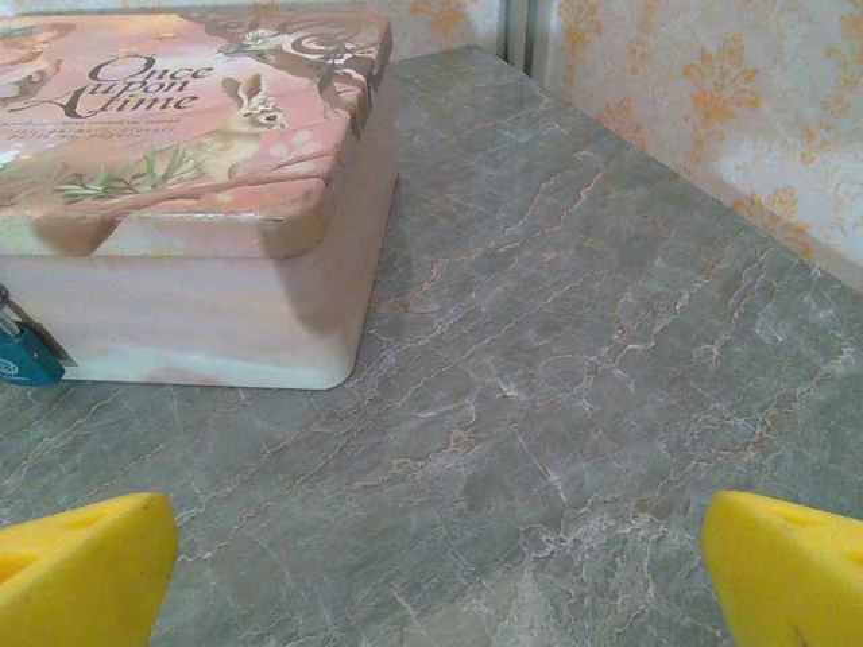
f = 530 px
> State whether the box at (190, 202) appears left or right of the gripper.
Left.
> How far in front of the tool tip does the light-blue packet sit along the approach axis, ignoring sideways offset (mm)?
Light-blue packet not found.
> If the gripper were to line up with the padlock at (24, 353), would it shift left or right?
Left.
